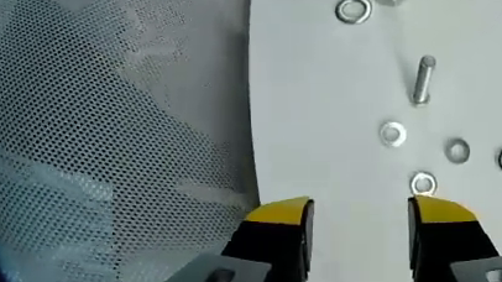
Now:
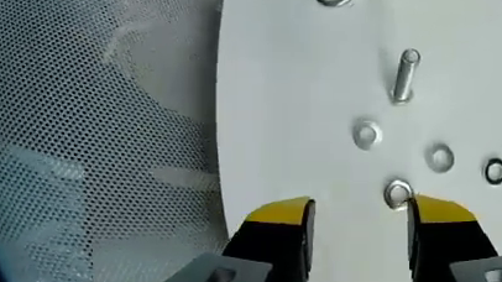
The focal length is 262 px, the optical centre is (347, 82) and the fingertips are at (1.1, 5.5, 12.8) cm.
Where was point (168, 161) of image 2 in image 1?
[194, 177]
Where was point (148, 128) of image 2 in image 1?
[173, 146]
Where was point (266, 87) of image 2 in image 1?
[295, 100]
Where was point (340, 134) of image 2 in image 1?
[366, 135]
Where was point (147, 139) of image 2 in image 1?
[172, 156]
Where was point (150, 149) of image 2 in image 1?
[175, 166]
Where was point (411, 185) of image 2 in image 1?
[434, 176]
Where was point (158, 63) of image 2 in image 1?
[181, 86]
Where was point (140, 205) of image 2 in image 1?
[167, 221]
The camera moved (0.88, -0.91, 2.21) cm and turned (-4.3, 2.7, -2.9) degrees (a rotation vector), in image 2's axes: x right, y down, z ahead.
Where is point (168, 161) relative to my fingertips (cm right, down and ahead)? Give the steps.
In image 1: (194, 177)
Lens distortion: too large to triangulate
Depth by eye ≈ 17.0 cm
Right of the camera ≈ -14.6 cm
Down from the camera ≈ 6.4 cm
From the fingertips = (right, down, depth) - fingertips = (-14.6, 6.4, 17.0) - (1.1, 5.5, 12.8) = (-15.7, 0.9, 4.2) cm
If I closed now, would that point be between the fingertips? no
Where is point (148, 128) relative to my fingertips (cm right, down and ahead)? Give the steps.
In image 1: (173, 146)
Lens distortion: too large to triangulate
Depth by eye ≈ 16.4 cm
Right of the camera ≈ -16.0 cm
Down from the camera ≈ 3.7 cm
From the fingertips = (right, down, depth) - fingertips = (-16.0, 3.7, 16.4) - (1.1, 5.5, 12.8) = (-17.1, -1.8, 3.6) cm
If I closed now, would that point be between the fingertips? no
